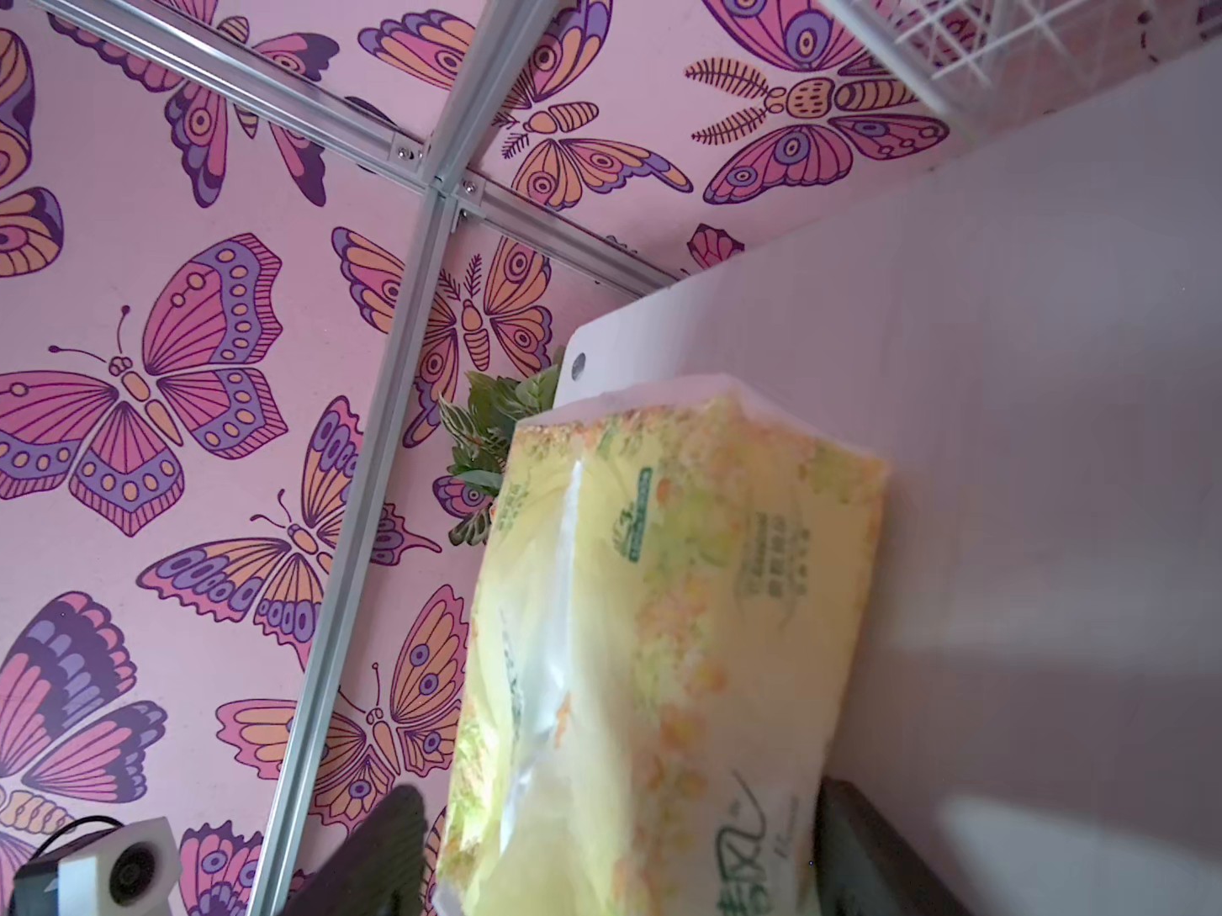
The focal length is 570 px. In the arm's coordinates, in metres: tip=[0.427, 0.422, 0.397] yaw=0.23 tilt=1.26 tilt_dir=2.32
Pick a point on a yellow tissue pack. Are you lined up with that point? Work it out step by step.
Yellow tissue pack: pixel (680, 558)
Where the gripper would land if it went straight down: (623, 818)
Offset right in the picture: about 0.022 m
Offset up in the picture: about 0.036 m
Picture right, in the arm's axes = (cos(yaw), sin(yaw)) = (cos(0.23), sin(0.23)) = (0.974, 0.228)
Picture up, in the arm's axes = (-sin(yaw), cos(yaw)) = (-0.228, 0.974)
Move = offset right * picture right + offset up * picture up = 0.022 * (0.974, 0.228) + 0.036 * (-0.228, 0.974) = (0.013, 0.040) m
New position = tip + move = (0.427, 0.422) + (0.013, 0.040) = (0.440, 0.462) m
Distance to move = sqrt(0.013^2 + 0.040^2) = 0.042 m
Lined up (within 0.02 m)? 0.042 >= 0.02, so no
